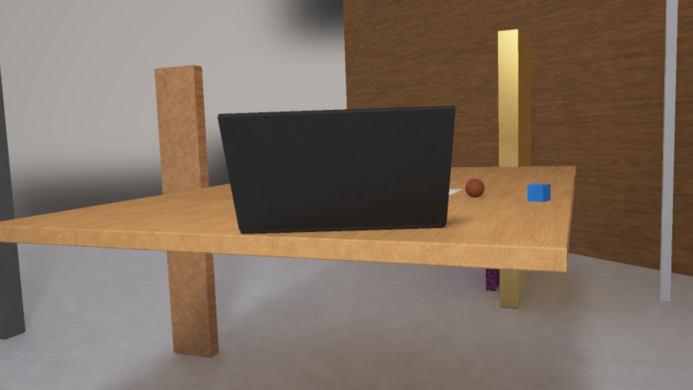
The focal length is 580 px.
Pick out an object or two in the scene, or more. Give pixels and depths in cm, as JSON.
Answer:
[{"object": "block", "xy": [538, 193], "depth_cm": 110.4}, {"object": "laptop", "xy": [339, 169], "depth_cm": 78.7}, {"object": "ball", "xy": [475, 188], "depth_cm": 119.1}]

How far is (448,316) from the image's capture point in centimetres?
261.5

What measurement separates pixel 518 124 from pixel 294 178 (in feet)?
6.655

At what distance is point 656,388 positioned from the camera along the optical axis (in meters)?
1.840

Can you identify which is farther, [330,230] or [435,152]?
[330,230]

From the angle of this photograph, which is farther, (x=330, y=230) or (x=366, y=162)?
(x=330, y=230)

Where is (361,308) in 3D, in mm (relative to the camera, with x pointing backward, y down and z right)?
(-2787, 547, 73)

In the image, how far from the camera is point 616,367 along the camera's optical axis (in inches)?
79.12

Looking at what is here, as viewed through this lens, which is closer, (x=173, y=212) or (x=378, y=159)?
(x=378, y=159)

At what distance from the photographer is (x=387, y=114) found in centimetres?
73.8

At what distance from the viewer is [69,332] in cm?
258.2

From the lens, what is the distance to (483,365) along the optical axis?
2062mm

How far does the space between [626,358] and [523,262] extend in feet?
5.488

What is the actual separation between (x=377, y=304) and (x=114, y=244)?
79.87 inches

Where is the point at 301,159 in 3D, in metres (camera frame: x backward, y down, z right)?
(-0.779, -0.047, -0.061)

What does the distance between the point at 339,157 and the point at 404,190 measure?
0.344 feet

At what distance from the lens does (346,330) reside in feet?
8.158

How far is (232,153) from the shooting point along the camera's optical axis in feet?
2.536
